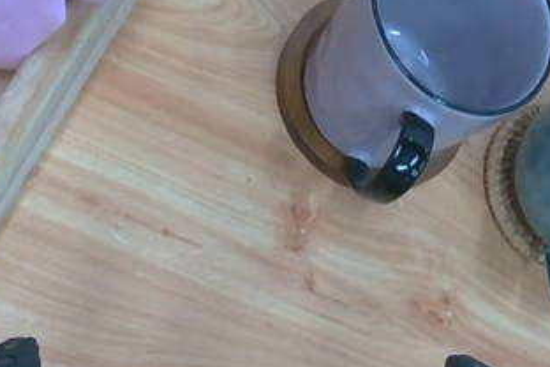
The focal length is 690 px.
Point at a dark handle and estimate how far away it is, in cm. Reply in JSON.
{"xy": [385, 184], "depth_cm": 28.2}
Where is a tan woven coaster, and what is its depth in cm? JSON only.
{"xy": [503, 145], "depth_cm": 38.7}
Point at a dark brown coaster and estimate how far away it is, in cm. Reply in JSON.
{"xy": [298, 44], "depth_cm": 35.6}
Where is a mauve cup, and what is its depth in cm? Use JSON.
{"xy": [436, 48], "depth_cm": 35.8}
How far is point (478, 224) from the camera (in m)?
0.381
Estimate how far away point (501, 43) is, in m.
0.321
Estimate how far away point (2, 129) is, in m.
0.263
